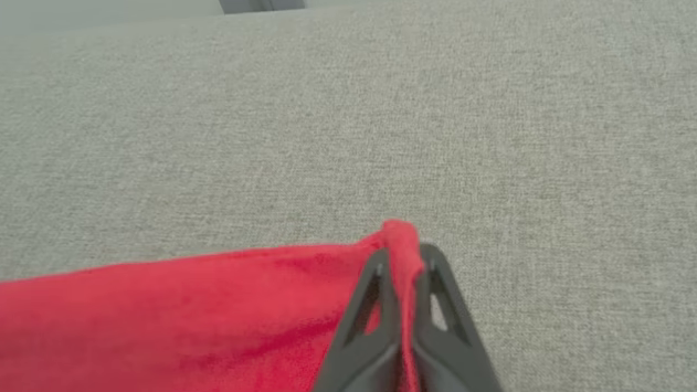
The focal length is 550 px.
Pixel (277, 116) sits 27.6cm from the camera.
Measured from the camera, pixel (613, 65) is 25.5cm away.
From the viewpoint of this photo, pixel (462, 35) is 30.0cm away.
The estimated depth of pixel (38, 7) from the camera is 78.1cm.
